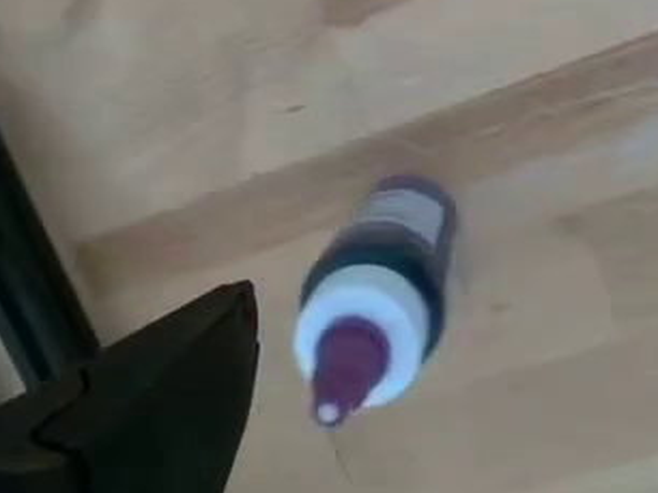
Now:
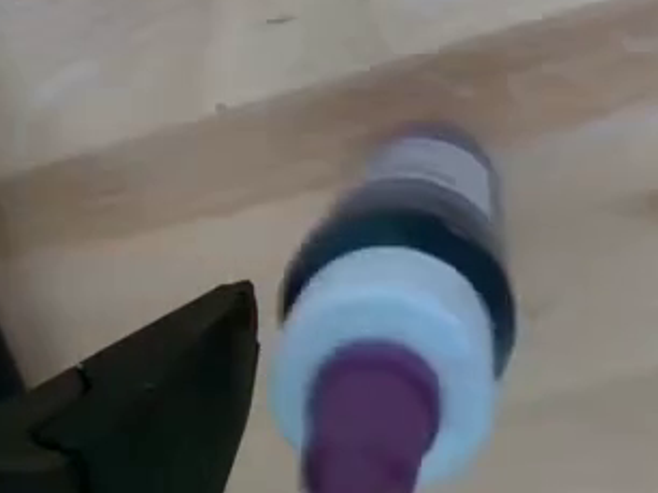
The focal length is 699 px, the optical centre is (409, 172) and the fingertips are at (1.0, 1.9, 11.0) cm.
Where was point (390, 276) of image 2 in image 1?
[361, 279]
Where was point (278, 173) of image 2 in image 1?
[298, 218]
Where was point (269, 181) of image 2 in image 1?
[291, 225]
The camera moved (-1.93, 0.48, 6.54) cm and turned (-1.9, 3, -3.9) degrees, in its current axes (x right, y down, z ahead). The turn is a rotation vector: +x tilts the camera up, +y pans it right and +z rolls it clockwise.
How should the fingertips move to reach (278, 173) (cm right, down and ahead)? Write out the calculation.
Match in image 1: (298, 218)
Lens distortion: small
With the camera's turn undone = (298, 218) rotated by (1.9, -3, 3.9) degrees = (258, 186)
Parallax in x = 258 - 278 = -20 px
Pixels from centre = 258 - 409 = -151 px
Depth = (focal length × move right - pixels from centre × move ahead) / parallax = (699 × (-1.93) - (-151) × 6.54) / (-20) = (-1349.07 - (-987.54)) / (-20) = -361.53 / (-20) = 18.1 cm
Right of the camera = (x - centre x) × depth / focal length = (278 - 409) × 18.1 / 699 = -3.4 cm
Down from the camera = (y - centre y) × depth / focal length = (173 - 172) × 18.1 / 699 = 0.0 cm
Offset = (right, down, depth) - fingertips = (-3.4, 0.0, 18.1) - (1.0, 1.9, 11.0) = (-4.4, -1.9, 7.1) cm
If I closed now, would that point be between the fingertips? no
